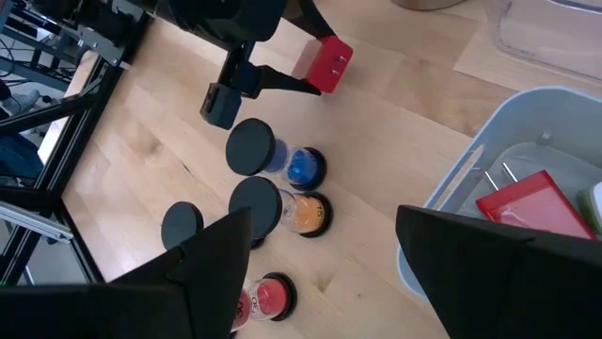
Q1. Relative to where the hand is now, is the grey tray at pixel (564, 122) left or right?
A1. right

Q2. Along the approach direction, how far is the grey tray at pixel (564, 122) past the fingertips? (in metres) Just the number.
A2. 0.086

